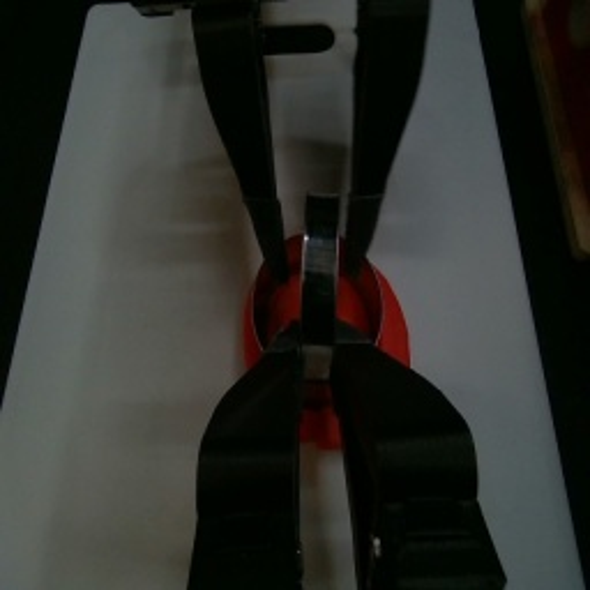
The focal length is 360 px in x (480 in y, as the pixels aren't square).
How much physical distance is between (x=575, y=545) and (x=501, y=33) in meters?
0.235

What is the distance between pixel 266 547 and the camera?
0.218ft

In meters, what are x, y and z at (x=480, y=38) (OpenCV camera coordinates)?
(0.129, -0.133, 0.245)

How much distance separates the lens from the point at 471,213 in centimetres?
20.6

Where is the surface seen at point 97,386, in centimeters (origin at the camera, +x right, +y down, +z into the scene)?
(-10.2, 3.5, 18.7)

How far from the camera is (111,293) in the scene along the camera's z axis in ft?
0.662

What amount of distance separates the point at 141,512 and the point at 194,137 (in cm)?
16.6

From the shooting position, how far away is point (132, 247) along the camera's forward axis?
0.210 m

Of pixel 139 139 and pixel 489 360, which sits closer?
pixel 489 360

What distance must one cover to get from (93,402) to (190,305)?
0.061 meters

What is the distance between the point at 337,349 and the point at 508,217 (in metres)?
0.149

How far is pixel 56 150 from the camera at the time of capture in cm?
23.3

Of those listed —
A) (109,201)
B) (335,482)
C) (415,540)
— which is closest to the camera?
(415,540)

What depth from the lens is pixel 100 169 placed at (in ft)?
0.745

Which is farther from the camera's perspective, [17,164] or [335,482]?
[17,164]

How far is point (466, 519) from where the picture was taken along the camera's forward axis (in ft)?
0.224

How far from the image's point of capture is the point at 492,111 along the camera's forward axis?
8.90 inches

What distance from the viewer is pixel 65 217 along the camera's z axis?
218 mm

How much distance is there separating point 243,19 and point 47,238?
16.8 cm

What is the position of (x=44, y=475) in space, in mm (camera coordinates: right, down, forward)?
(-122, 66, 175)

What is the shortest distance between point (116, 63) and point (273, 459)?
26.4 cm

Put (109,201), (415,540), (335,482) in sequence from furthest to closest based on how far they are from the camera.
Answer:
(109,201)
(335,482)
(415,540)

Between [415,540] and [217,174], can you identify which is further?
[217,174]
